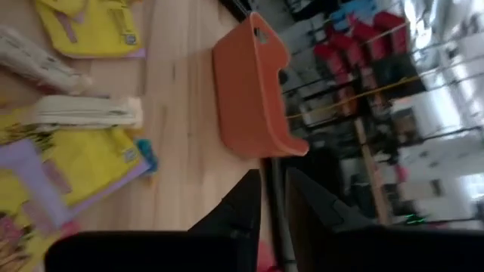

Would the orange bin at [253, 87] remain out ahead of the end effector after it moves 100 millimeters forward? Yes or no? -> Yes
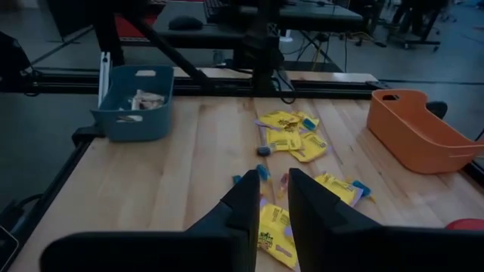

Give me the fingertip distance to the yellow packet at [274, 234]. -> 248 millimeters
